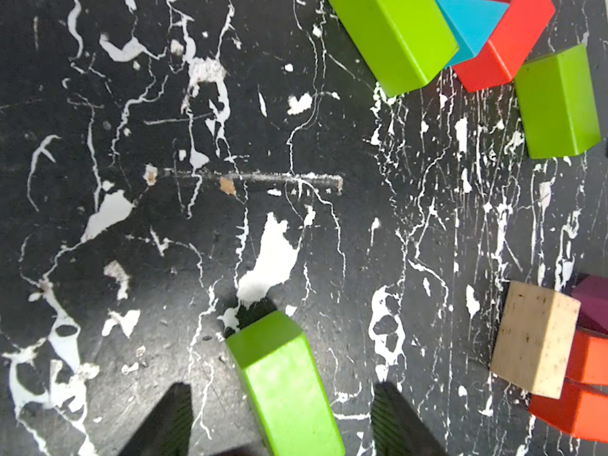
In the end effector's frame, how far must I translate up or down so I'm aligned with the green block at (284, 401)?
4 centimetres down.
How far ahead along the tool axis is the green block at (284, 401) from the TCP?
3 centimetres forward.
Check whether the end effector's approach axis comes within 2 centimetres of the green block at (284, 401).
No
